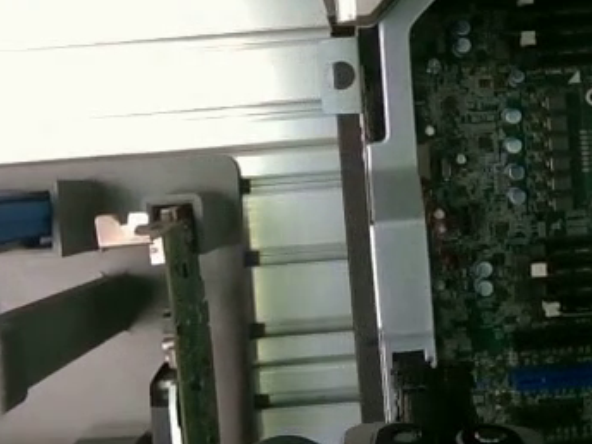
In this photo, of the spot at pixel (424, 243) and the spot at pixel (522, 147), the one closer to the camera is the spot at pixel (424, 243).
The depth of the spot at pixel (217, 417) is 368 mm.
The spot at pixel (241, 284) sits 378 mm from the camera.
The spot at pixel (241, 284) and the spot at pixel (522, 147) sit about 167 mm from each other.
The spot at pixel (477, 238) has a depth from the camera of 343 mm.
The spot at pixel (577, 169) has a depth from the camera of 333 mm.
